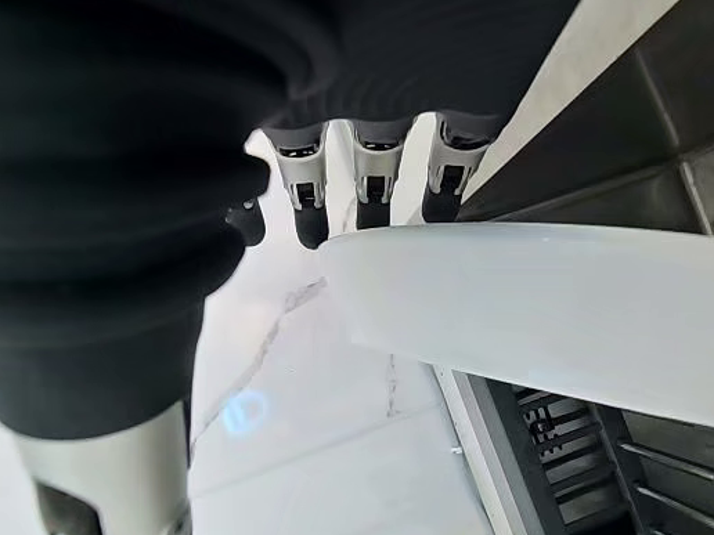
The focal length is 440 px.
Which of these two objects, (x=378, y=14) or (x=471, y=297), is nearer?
(x=378, y=14)

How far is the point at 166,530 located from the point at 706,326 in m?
0.136

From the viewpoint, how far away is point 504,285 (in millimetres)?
130

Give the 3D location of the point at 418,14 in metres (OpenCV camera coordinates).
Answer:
(0.009, -0.037, 0.068)

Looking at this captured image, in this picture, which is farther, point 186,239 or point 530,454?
point 530,454

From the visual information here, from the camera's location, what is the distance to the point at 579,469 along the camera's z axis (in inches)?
13.94

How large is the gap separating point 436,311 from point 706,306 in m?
0.069

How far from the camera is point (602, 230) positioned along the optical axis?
123 millimetres

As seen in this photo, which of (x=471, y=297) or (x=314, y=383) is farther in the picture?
(x=314, y=383)

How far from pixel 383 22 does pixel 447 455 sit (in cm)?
53.9

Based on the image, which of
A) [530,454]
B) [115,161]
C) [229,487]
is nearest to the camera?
[115,161]

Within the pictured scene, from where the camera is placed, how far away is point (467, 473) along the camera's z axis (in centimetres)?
52.6

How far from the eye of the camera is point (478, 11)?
0.233 ft

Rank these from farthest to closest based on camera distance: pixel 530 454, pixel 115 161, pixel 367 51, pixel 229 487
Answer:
pixel 229 487
pixel 530 454
pixel 367 51
pixel 115 161

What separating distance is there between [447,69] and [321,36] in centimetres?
2.9

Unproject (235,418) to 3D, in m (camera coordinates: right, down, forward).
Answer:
(-0.145, 0.181, 0.504)

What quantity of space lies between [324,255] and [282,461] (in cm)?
41.7

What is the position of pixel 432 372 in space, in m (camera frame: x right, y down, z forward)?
(0.091, 0.128, 0.525)

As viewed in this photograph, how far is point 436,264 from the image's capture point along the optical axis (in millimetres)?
141

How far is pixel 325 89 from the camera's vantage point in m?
0.081

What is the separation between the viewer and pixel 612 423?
349 mm

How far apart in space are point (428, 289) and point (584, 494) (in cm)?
31.2

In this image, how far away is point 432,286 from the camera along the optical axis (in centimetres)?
14.3
